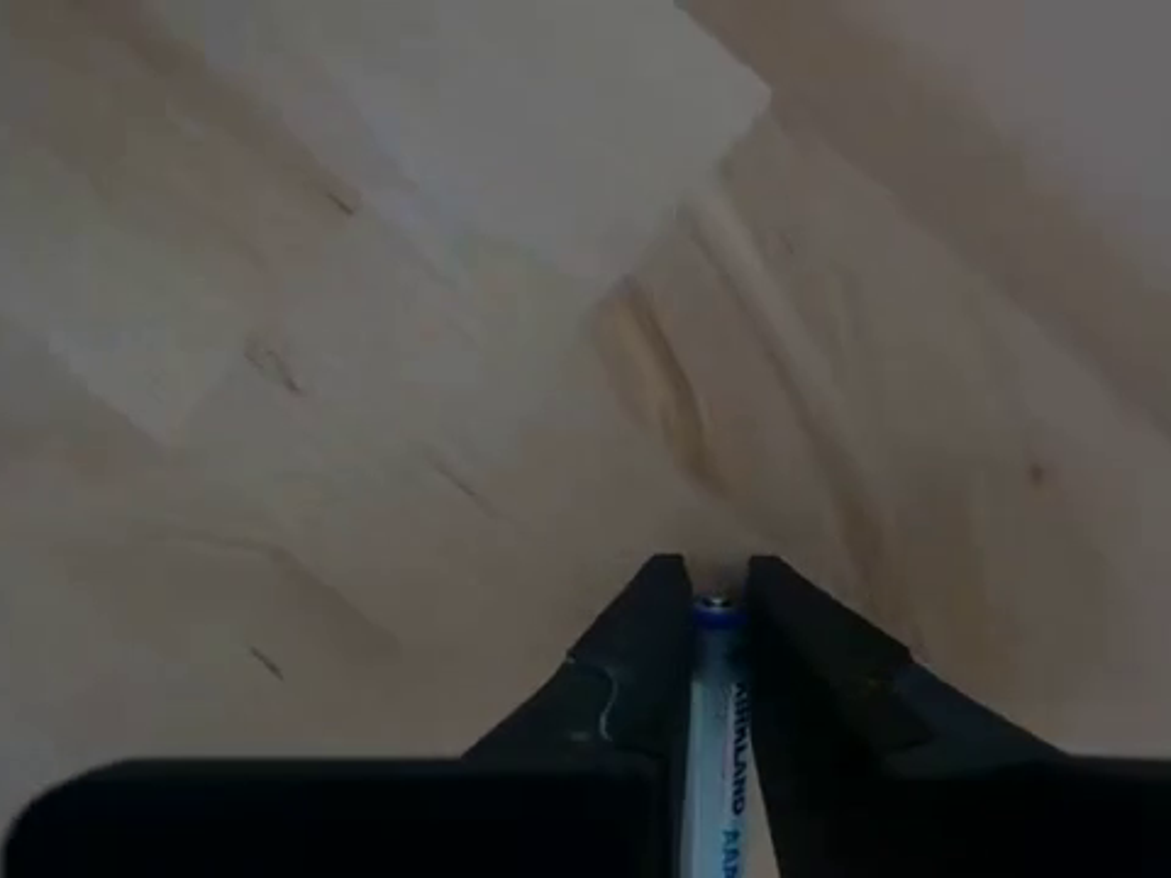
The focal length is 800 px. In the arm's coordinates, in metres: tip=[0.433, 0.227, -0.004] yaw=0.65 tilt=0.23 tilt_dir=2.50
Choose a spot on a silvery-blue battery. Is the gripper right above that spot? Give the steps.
Silvery-blue battery: at (718, 784)
Where the gripper would land: (717, 579)
Error right in the picture ≈ 0.000 m
Error up in the picture ≈ -0.026 m
Picture right, in the arm's axes = (cos(yaw), sin(yaw)) = (cos(0.65), sin(0.65)) = (0.796, 0.605)
Picture up, in the arm's axes = (-sin(yaw), cos(yaw)) = (-0.605, 0.796)
Move = error right × picture right + error up × picture up = 0.000 × (0.796, 0.605) + (-0.026) × (-0.605, 0.796) = (0.016, -0.021) m
New position = tip + move = (0.433, 0.227) + (0.016, -0.021) = (0.449, 0.206) m
Length of the move = √(0.016² + (-0.021)²) = 0.026 m
Lined up (within 0.02 m)? 0.026 ≥ 0.02, so no
